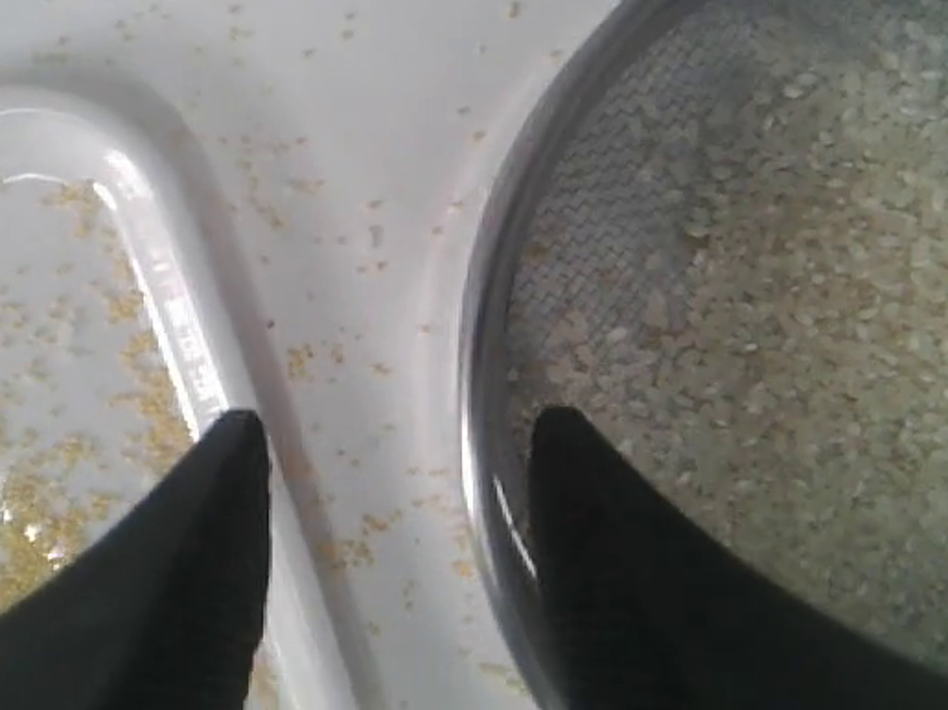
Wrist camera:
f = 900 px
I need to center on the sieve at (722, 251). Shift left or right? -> Right
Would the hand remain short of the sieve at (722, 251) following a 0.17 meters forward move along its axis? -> No
